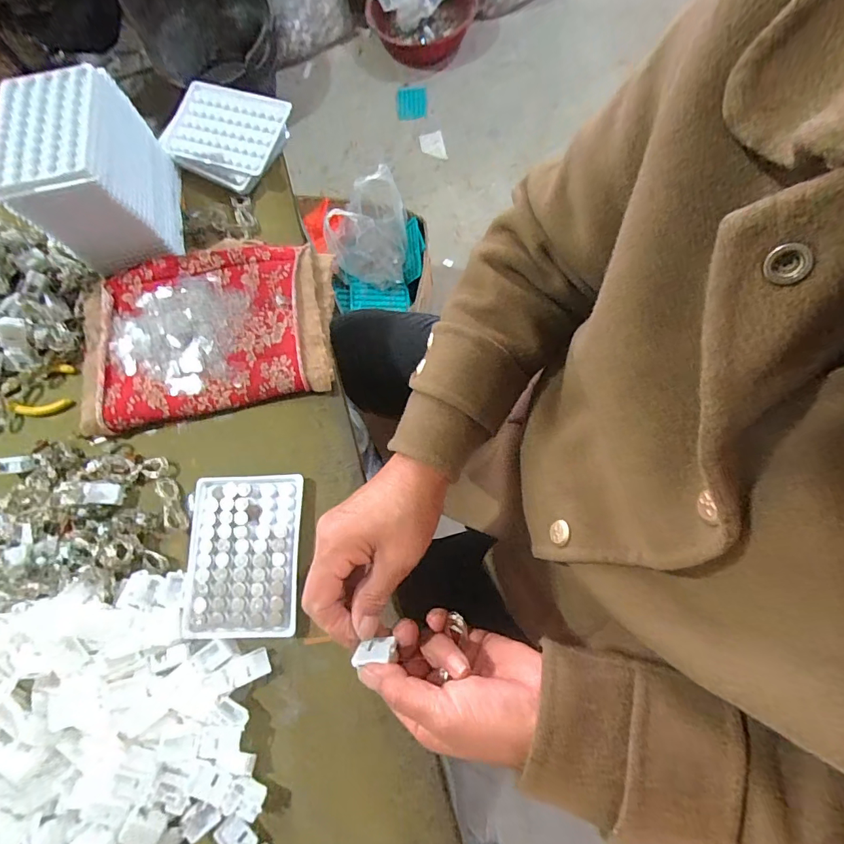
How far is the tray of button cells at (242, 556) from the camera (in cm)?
36.9
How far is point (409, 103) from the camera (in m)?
1.47
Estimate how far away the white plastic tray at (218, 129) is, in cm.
48.5
